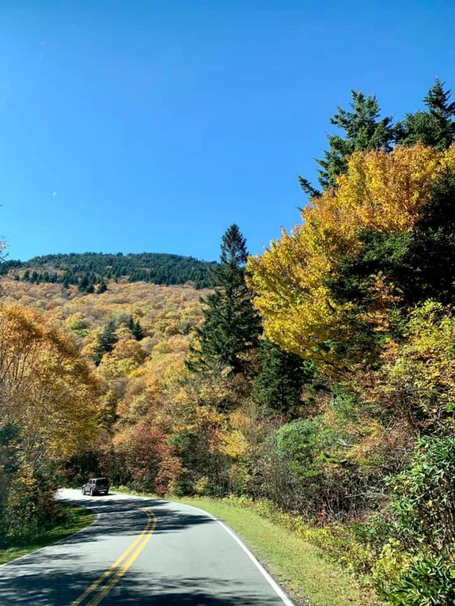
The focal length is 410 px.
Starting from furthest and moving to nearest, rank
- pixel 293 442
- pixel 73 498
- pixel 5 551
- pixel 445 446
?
1. pixel 73 498
2. pixel 293 442
3. pixel 5 551
4. pixel 445 446

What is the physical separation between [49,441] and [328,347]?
750 inches

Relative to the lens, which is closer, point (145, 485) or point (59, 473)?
point (59, 473)

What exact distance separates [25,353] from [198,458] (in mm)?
21336

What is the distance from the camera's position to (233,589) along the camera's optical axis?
24.4 feet

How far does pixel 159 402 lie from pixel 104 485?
1317 centimetres

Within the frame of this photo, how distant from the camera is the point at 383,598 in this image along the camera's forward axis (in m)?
6.68

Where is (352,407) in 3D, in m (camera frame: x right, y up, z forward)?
(4.57, -3.85, 14.97)

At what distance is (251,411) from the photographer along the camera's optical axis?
30.3m

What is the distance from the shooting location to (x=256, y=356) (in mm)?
41250

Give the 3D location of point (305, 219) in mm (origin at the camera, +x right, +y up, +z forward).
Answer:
(3170, 3417, 16656)

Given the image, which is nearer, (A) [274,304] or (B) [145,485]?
(A) [274,304]

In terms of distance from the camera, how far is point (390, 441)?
1179 cm

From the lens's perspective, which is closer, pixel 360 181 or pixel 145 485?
pixel 360 181

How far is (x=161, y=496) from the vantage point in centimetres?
4350

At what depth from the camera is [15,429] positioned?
1952 centimetres

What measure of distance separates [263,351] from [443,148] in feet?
69.2

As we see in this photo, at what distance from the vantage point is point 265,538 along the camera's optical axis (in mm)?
14195

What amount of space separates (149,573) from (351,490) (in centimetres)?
1148

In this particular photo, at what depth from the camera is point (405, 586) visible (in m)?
5.73

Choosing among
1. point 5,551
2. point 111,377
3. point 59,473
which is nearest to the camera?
point 5,551

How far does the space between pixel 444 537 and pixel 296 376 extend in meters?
26.5

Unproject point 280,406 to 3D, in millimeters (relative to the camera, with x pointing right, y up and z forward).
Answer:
(4142, -8134, 32094)
